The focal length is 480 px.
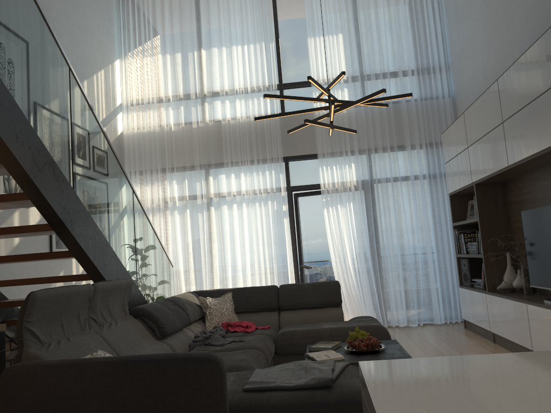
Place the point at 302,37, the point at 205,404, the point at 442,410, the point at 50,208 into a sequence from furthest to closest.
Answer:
the point at 302,37 > the point at 50,208 > the point at 205,404 > the point at 442,410

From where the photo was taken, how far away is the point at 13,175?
8.70 feet

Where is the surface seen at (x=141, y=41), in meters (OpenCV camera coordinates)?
(-2.01, -2.47, 7.15)

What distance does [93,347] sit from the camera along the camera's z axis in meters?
2.77

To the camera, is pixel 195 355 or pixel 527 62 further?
pixel 527 62

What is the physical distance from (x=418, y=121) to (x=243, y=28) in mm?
2859

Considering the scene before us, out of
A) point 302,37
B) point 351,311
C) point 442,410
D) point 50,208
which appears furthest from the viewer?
point 302,37

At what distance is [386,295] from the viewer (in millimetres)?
6480

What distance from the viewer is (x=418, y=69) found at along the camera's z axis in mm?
6666

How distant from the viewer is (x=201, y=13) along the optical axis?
7080 millimetres

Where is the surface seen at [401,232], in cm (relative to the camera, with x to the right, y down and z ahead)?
(171, 35, 648)

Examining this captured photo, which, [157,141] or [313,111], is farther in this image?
[157,141]

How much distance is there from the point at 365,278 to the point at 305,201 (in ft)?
4.78

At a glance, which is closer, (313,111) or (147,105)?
(313,111)

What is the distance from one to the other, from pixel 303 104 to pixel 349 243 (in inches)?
86.2

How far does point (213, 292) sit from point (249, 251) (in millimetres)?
1619

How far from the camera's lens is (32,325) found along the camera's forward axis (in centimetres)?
240

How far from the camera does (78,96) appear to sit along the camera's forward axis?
3.41 m

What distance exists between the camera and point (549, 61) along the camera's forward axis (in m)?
3.30

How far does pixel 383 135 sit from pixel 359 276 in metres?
1.97

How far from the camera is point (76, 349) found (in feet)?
8.58

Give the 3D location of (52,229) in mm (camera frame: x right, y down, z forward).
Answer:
(-1452, 149, 3106)

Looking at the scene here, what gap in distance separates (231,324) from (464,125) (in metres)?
3.27
